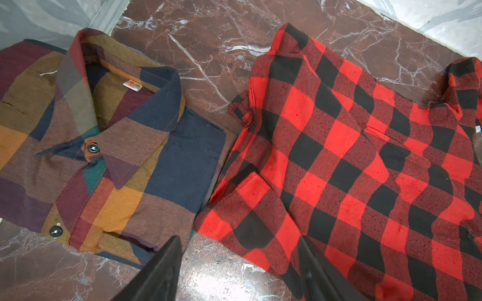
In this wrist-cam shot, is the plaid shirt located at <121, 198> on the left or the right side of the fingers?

Left.

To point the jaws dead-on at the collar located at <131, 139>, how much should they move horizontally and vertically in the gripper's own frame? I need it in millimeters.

Left by 132 millimetres / up by 5 millimetres.

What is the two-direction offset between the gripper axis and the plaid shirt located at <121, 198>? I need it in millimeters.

Left by 142 millimetres / down by 53 millimetres.

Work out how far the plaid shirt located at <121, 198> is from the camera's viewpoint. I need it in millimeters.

205 millimetres.

